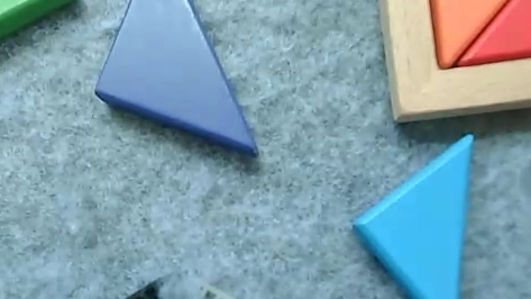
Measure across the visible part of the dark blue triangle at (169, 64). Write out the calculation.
True size ≈ 3.2 cm
Opposite edges: (99, 96), (212, 45)
Size in pixels = √((212 − 99)² + (96 − 45)²) = 124 px
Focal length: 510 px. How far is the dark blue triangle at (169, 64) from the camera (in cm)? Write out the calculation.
Depth = focal length × true size ÷ size in pixels = 510 × 3.2 ÷ 124 = 13.2 cm
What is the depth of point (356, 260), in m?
0.127
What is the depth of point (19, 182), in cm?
14.5
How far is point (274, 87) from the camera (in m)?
0.135
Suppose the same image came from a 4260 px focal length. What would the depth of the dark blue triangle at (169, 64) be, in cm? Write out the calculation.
Depth = focal length × true size ÷ size in pixels = 4260 × 3.2 ÷ 124 = 109.9 cm
